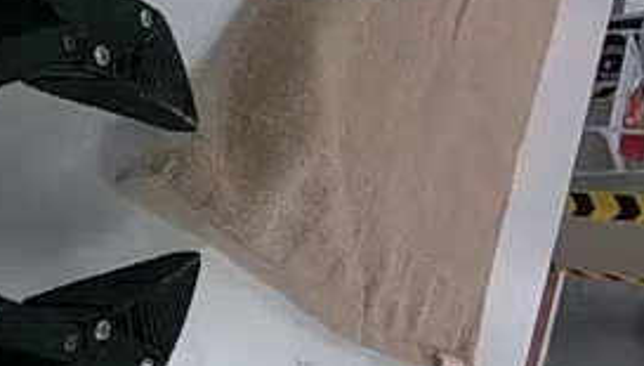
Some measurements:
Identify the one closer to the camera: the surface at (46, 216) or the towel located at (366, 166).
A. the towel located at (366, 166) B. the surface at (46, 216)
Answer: B. the surface at (46, 216)
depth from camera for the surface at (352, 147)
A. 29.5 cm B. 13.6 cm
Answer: A. 29.5 cm
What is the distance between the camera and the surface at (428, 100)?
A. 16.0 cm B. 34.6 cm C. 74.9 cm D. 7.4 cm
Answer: B. 34.6 cm
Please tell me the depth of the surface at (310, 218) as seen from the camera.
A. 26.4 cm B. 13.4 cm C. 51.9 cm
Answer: A. 26.4 cm
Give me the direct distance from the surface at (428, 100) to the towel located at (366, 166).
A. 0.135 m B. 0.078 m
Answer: B. 0.078 m
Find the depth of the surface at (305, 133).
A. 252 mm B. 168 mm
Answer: A. 252 mm
